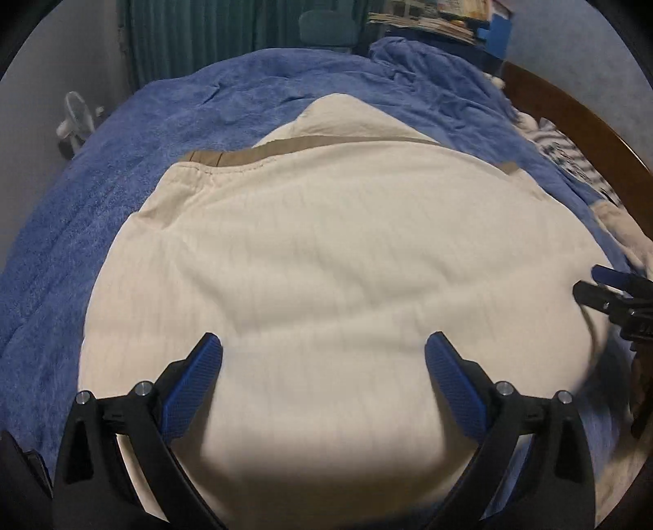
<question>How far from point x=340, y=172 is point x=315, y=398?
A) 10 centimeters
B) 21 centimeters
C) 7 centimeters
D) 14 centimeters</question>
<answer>D</answer>
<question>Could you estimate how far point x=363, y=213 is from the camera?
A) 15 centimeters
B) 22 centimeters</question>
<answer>A</answer>
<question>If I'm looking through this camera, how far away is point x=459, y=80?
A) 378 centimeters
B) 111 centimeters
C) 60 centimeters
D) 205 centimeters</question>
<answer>C</answer>
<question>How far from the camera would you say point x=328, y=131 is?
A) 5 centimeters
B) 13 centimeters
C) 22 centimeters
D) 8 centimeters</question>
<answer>C</answer>
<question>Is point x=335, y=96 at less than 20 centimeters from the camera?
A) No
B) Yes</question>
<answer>A</answer>
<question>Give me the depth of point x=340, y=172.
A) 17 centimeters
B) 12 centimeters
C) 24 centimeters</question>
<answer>A</answer>
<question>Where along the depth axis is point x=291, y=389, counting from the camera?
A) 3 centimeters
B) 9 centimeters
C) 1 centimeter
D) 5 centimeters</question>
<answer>B</answer>
